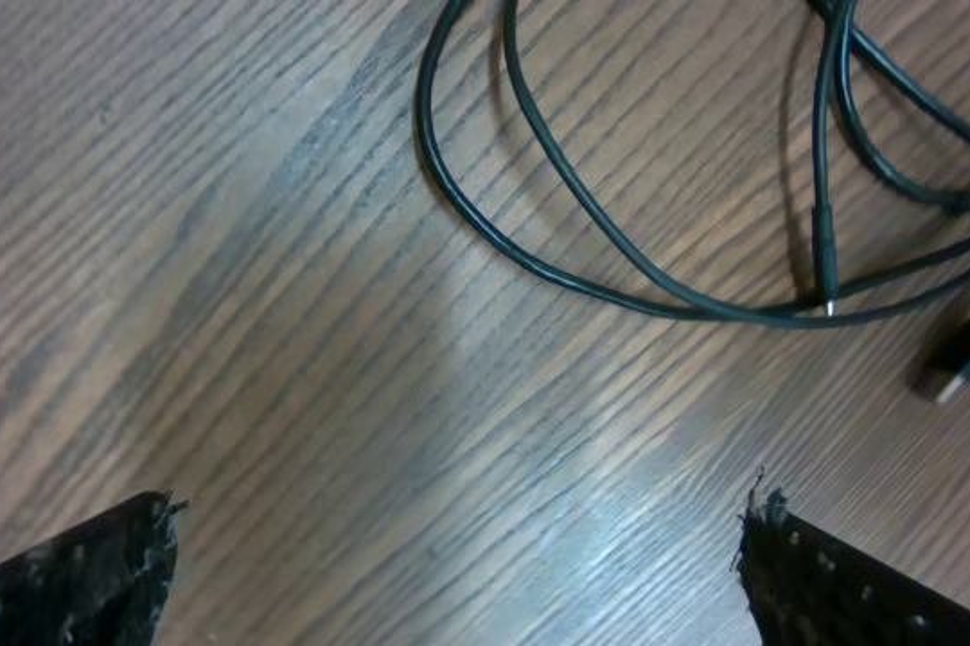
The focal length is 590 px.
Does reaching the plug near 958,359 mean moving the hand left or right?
right

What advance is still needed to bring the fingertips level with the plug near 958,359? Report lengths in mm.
128

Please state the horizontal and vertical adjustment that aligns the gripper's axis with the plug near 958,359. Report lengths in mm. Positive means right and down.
194, 41

